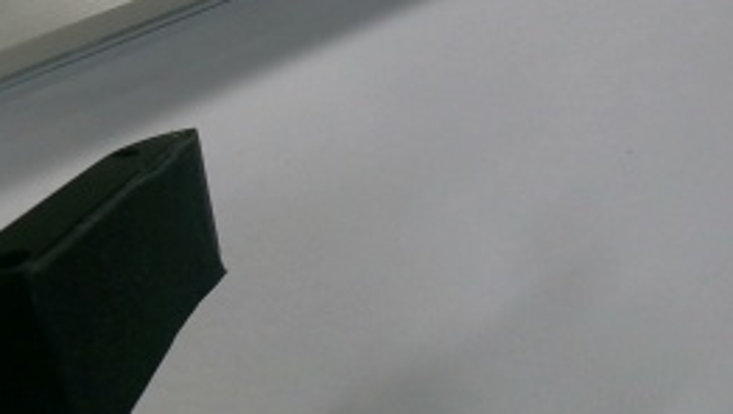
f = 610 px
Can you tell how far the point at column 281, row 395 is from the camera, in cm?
14.7 cm.
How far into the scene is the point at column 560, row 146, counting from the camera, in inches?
7.5 in.
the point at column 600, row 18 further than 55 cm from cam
Nope.
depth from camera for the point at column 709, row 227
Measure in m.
0.169 m.
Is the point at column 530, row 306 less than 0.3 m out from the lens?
Yep.
